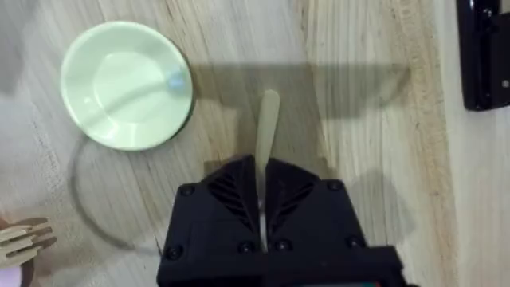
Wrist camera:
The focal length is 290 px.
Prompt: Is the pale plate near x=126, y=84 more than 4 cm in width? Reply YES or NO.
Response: YES

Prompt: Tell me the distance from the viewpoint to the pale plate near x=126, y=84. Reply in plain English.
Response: Roughly 18.8 cm from the viewpoint.

